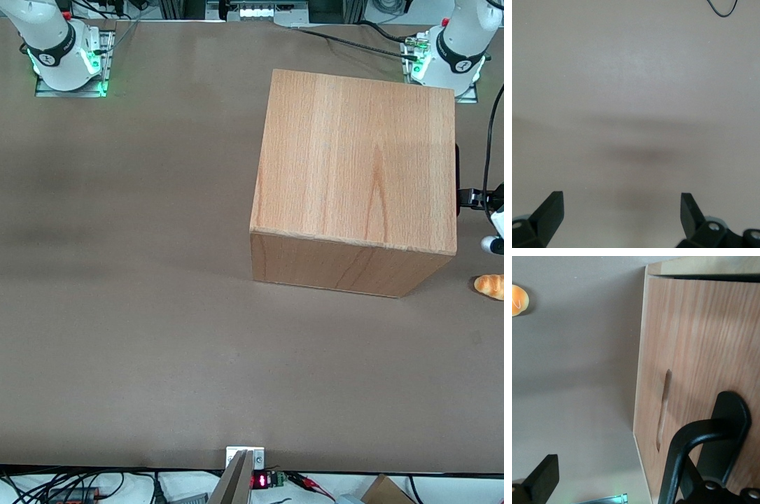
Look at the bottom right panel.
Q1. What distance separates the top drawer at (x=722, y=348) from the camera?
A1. around 5.3 in

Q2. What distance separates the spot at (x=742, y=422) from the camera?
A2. around 4.5 in

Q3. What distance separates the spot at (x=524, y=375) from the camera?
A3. around 13.7 in

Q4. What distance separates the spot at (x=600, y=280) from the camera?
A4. around 12.0 in

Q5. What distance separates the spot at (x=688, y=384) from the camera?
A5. around 7.2 in

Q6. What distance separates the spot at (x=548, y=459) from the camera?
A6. around 5.3 in

